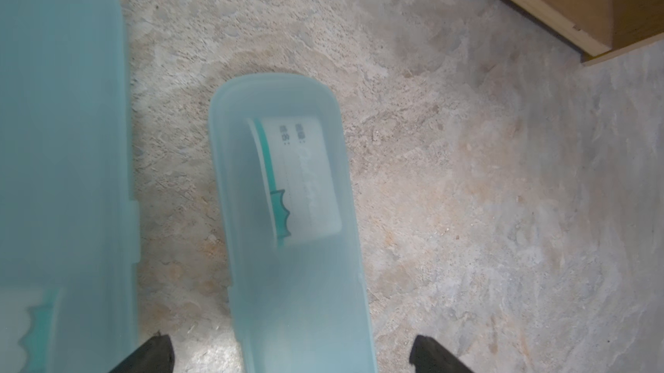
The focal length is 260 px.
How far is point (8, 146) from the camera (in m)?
0.094
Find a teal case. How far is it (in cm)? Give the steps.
Pixel: (297, 292)
Endpoints: (228, 259), (358, 241)
Span in the image = √((358 − 228)² + (259 − 241)²) = 131 px
Actual span ≈ 7.2 cm
Distance from the camera = focal length × actual span ÷ span in the image = 260 × 7.2 ÷ 131 = 14.3 cm
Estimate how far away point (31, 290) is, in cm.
9.6
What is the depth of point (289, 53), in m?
0.154
